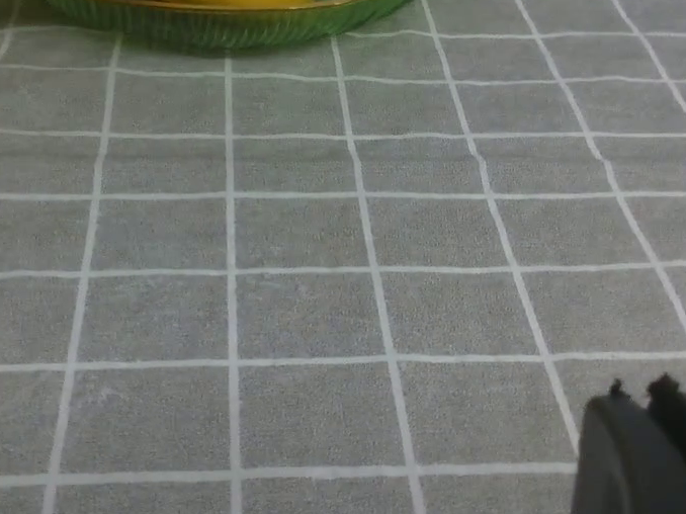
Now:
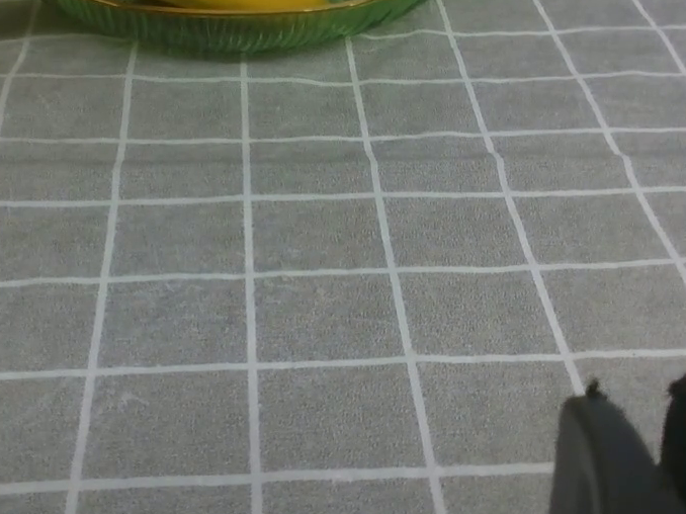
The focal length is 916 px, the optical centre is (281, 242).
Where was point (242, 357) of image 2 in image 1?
[223, 354]
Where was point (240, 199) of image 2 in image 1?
[223, 196]
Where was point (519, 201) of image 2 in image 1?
[501, 203]
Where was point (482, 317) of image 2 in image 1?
[463, 317]
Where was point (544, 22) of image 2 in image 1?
[528, 26]
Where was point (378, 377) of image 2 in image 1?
[359, 376]
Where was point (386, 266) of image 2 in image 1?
[368, 265]
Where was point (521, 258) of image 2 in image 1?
[502, 260]
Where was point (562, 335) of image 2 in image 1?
[542, 336]
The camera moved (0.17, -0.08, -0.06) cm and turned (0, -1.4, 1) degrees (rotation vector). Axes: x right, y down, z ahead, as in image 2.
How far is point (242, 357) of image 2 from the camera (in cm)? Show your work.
In image 1: (223, 354)
Lens distortion: small
With the camera's turn undone = (223, 354) rotated by (0, 1.4, -1) degrees = (247, 355)
Disparity in x = 247 - 242 = 5 px, too small to triangulate
Depth by eye ≈ 27.9 cm
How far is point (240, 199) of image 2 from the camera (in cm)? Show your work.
In image 1: (223, 196)
Lens distortion: small
With the camera's turn undone = (223, 196) rotated by (0, 1.4, -1) degrees = (245, 197)
Disparity in x = 245 - 240 = 5 px, too small to triangulate
Depth by eye ≈ 33.5 cm
